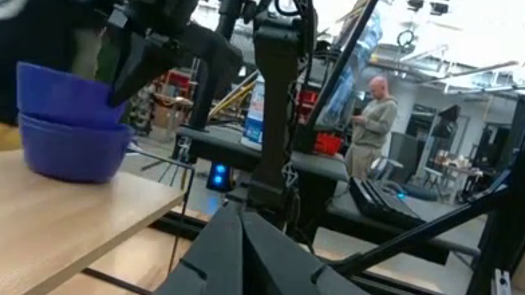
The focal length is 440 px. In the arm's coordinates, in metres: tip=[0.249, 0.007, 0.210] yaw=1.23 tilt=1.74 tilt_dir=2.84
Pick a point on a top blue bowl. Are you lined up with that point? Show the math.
Top blue bowl: pixel (62, 98)
Spot straight below the gripper: below the image
Gap right in the image ≈ -0.150 m
Gap up in the image ≈ 0.321 m
Image right, in the arm's axes = (cos(yaw), sin(yaw)) = (cos(1.23), sin(1.23)) = (0.334, 0.942)
Image up, in the arm's axes = (-sin(yaw), cos(yaw)) = (-0.942, 0.334)
Move = gap right × image right + gap up × image up = -0.150 × (0.334, 0.942) + 0.321 × (-0.942, 0.334) = (-0.352, -0.034) m
Goal = tip + move = (0.249, 0.007) + (-0.352, -0.034) = (-0.103, -0.027) m
Distance to move = √((-0.352)² + (-0.034)²) = 0.354 m
Lined up (within 0.02 m)? 0.354 ≥ 0.02, so no
